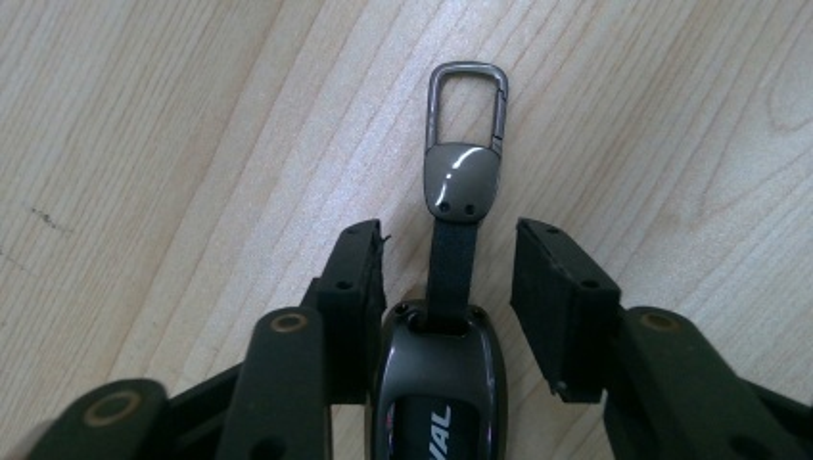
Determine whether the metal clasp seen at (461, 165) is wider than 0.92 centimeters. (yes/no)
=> yes
